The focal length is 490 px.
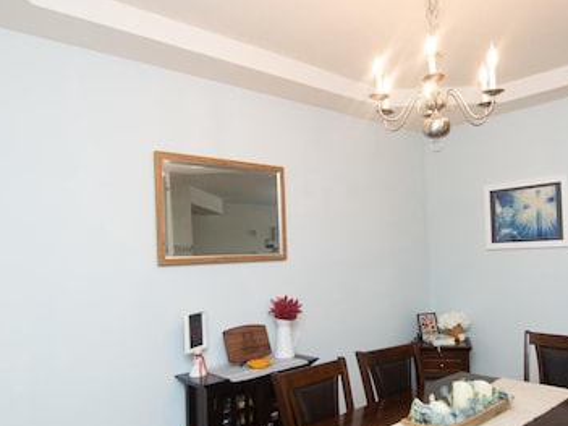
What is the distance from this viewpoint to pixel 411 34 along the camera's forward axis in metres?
2.72

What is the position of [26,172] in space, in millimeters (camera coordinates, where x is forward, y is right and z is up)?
(2439, -1157, 174)

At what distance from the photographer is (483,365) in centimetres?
374

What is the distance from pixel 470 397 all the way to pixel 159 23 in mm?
2268

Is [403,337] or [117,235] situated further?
[403,337]

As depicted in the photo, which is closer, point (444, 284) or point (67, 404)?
point (67, 404)

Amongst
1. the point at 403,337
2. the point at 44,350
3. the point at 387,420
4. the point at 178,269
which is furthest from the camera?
the point at 403,337

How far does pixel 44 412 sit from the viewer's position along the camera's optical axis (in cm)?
237

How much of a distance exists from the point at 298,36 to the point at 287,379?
6.00ft

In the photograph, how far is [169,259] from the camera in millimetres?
2767

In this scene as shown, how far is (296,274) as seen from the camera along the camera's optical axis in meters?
3.30

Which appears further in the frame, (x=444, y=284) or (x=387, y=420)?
(x=444, y=284)

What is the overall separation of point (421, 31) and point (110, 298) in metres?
2.17

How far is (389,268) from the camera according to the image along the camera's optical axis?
3.86 meters

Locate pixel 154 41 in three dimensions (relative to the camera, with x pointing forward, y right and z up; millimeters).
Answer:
(2591, -616, 833)

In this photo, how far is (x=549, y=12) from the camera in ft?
7.98

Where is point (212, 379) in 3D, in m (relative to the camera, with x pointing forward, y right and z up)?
(2.61, -0.37, -0.89)

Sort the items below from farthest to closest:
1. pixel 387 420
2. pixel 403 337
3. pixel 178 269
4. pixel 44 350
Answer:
pixel 403 337, pixel 178 269, pixel 44 350, pixel 387 420

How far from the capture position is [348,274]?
359 cm

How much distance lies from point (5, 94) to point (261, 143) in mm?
1356

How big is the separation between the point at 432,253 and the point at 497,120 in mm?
1221

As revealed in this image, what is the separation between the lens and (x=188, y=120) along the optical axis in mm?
2938

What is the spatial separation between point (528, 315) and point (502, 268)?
409 mm
